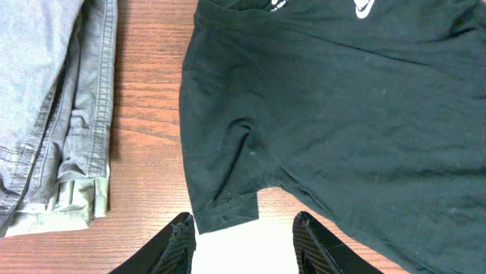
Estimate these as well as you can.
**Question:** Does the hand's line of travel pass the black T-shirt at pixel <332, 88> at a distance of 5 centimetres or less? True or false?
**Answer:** False

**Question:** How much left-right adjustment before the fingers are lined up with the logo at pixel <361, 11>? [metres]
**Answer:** Right: 0.144 metres

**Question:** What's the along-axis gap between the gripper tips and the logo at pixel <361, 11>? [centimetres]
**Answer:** 26.9 centimetres

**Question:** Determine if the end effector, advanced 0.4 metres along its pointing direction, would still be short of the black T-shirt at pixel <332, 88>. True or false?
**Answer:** False

